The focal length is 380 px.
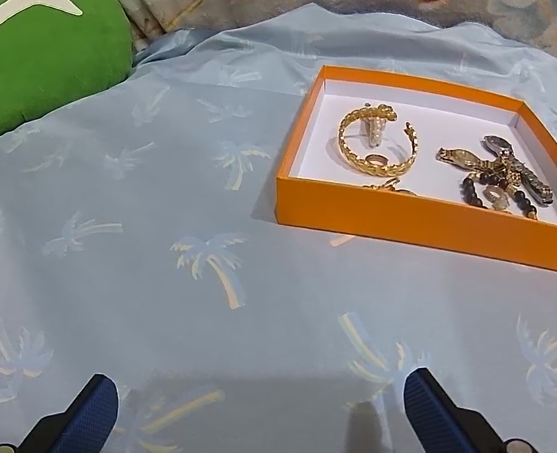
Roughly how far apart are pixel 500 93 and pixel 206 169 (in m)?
0.31

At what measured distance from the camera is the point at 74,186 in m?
0.25

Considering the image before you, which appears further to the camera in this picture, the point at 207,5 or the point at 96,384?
the point at 207,5

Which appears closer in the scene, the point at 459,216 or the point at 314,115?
the point at 459,216

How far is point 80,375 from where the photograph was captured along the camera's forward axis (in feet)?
0.44

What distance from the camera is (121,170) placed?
10.23 inches

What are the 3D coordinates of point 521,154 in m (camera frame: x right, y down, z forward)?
(0.216, -0.069, 0.280)

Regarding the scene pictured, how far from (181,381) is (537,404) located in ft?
0.50

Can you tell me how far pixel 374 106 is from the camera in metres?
0.34

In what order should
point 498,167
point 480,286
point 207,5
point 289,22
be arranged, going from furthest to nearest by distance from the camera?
point 207,5, point 289,22, point 498,167, point 480,286

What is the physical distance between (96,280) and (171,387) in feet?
0.25

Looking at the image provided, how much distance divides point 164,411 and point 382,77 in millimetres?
332

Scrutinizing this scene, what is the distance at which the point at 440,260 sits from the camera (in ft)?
0.61

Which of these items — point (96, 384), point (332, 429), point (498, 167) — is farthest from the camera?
point (498, 167)

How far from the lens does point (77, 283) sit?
0.577ft

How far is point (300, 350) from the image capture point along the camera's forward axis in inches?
5.82

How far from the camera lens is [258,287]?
0.574ft

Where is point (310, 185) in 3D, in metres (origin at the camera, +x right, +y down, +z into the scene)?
(0.016, -0.021, 0.189)

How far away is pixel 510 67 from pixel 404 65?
13.0 cm

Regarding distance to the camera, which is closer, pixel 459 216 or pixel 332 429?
pixel 332 429

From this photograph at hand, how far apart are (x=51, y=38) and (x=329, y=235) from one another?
432 millimetres

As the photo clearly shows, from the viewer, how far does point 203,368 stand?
140mm

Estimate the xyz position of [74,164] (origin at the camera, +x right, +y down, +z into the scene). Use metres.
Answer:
(-0.166, -0.055, 0.274)
